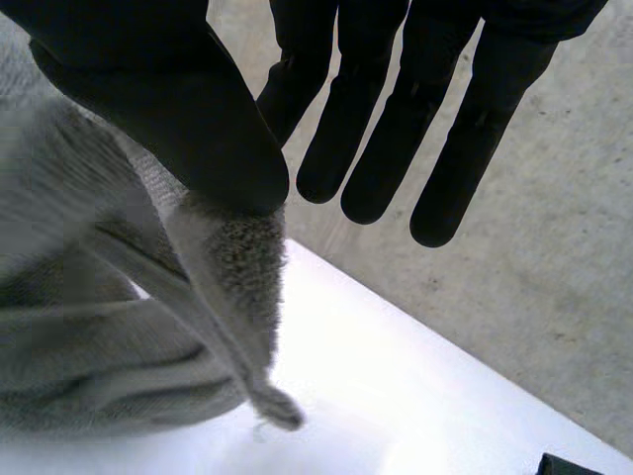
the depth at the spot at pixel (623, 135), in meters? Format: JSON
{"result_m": 0.539}
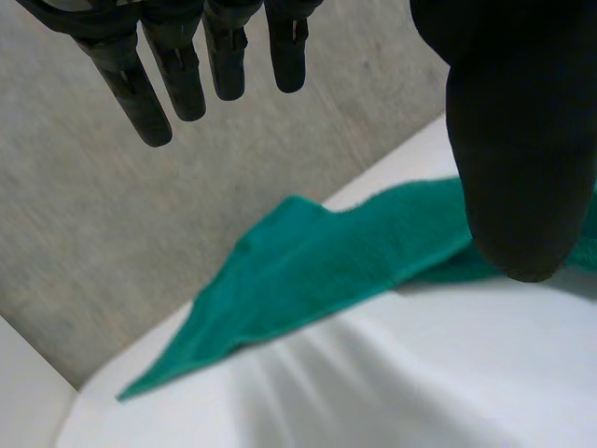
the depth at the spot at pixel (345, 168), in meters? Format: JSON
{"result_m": 0.637}
